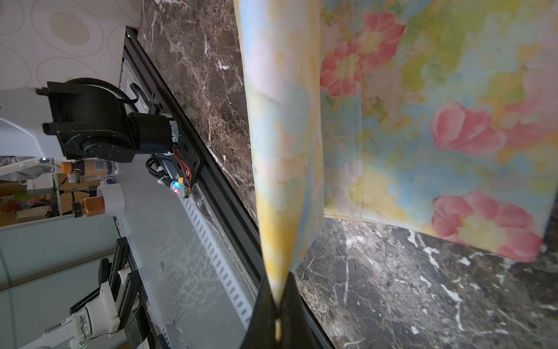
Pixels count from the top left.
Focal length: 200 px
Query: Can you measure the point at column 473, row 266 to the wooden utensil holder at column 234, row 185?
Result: I don't see the wooden utensil holder anywhere in the frame.
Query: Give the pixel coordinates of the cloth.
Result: column 423, row 121
